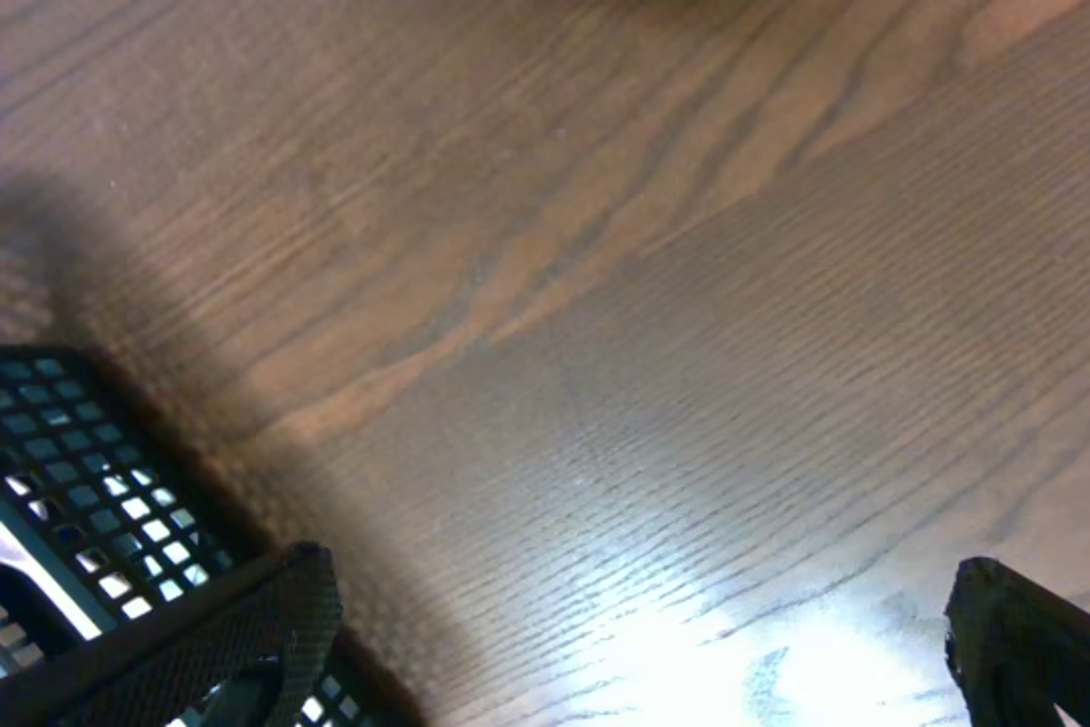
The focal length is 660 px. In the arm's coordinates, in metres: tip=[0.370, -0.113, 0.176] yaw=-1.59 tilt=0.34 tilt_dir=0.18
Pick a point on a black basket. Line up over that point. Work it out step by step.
Black basket: at (130, 534)
Spot straight below the gripper: (670, 399)
Gap right in the image ~ -0.213 m
Gap up in the image ~ -0.050 m
Image right, in the arm's axes = (cos(yaw), sin(yaw)) = (cos(-1.59), sin(-1.59)) = (-0.019, -1.000)
Image up, in the arm's axes = (-sin(yaw), cos(yaw)) = (1.000, -0.019)
Move = gap right * image right + gap up * image up = -0.213 * (-0.019, -1.000) + (-0.050) * (1.000, -0.019) = (-0.046, 0.214) m
Target = tip + move = (0.370, -0.113) + (-0.046, 0.214) = (0.324, 0.101) m
Distance to move = sqrt((-0.046)**2 + 0.214**2) = 0.219 m
Lined up before the move (within 0.02 m)? 0.219 >= 0.02, so no
